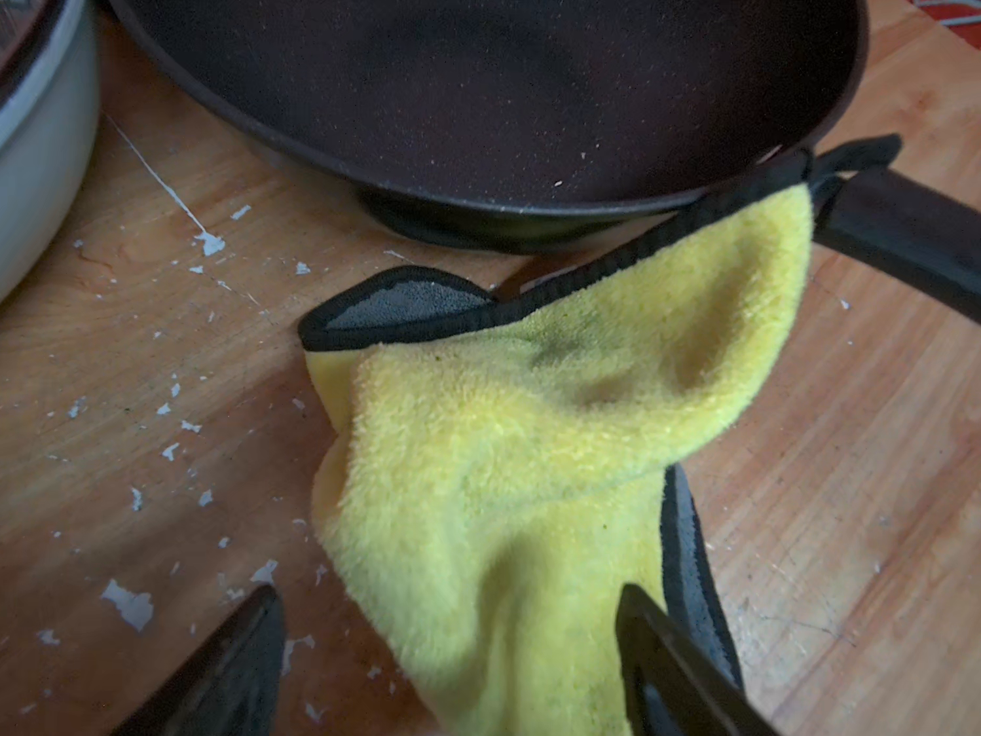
Given the cloth near (523,440), is the pan handle near (931,251) down or up from it in the picture?
Answer: up
Left or right: which way does the pan handle near (931,251) travel to reach the cloth near (523,440) in this shot?
Answer: left
